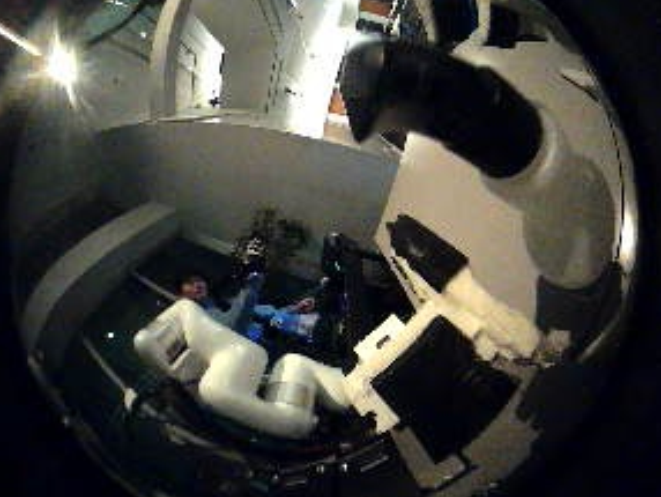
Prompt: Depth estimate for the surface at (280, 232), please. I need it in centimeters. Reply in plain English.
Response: In camera coordinates, the surface at (280, 232) has a depth of 216.6 cm.

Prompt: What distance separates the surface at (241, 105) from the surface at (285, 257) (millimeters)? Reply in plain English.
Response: In the real scene, the surface at (241, 105) and the surface at (285, 257) are separated by 4074 mm, point to point.

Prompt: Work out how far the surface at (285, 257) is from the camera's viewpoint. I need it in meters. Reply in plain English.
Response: The camera sees the surface at (285, 257) at a depth of 2.382 m.

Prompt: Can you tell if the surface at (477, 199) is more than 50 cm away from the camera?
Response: No

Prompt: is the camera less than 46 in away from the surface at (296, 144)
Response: No

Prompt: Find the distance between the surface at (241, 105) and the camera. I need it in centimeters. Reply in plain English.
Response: From the lens, the surface at (241, 105) is about 315.4 cm away.

